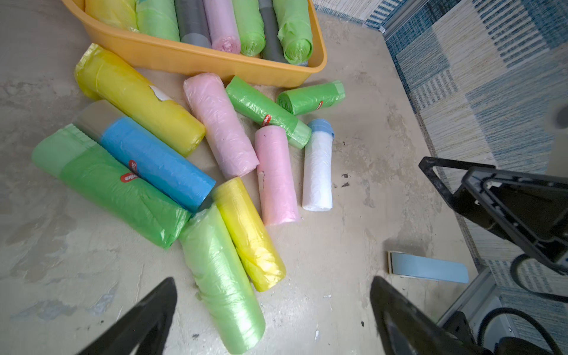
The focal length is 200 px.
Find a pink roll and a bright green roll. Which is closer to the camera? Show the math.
Pink roll: pixel (204, 88), depth ≈ 25.6 cm
Bright green roll: pixel (68, 154), depth ≈ 18.2 cm
Compare the depths: 18.2 < 25.6
Closer: bright green roll
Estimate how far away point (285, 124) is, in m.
0.310
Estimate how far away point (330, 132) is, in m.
0.340
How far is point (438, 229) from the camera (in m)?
0.472
